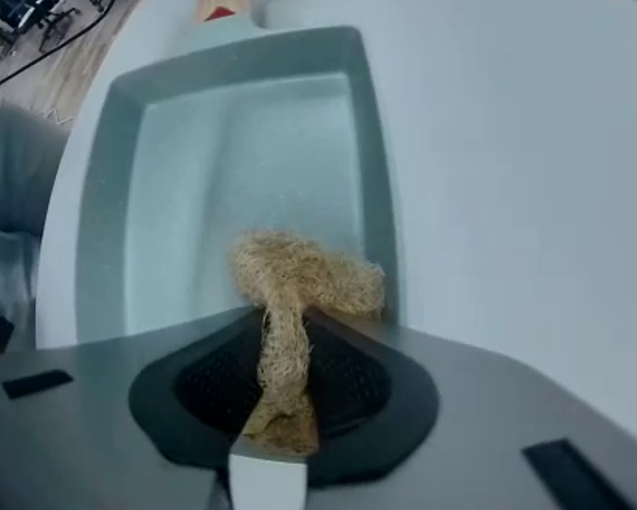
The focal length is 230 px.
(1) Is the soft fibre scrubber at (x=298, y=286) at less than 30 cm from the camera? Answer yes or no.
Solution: Yes
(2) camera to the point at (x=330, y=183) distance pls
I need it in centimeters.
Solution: Close to 12.0 cm.
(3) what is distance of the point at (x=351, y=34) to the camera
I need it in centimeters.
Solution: It's 8.6 cm away.
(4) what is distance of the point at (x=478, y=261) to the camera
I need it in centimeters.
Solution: The depth is 11.9 cm.
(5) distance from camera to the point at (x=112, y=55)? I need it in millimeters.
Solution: Around 127 mm.
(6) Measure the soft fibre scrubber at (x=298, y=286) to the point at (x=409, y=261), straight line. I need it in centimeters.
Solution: Around 5.8 cm, point to point.
